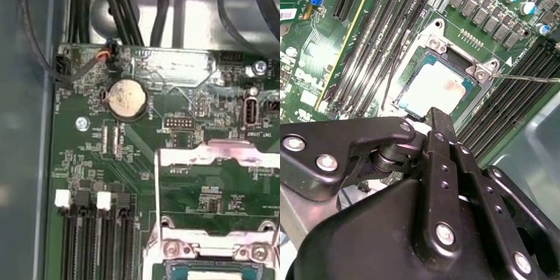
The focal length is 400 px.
Tell me the distance between the green motherboard at x=194, y=86 and the spot at pixel x=226, y=168. In m, please.
0.047

the depth at the round coin battery at x=125, y=98? In m, please.
0.218

Along the viewing direction, how far away is the green motherboard at x=194, y=86? In m, please.
0.220

From the camera, how far is the spot at pixel x=43, y=211? In m, please.
0.218

I want to know how far the round coin battery at x=125, y=98 is from the spot at pixel x=136, y=219. In m, please.
0.064

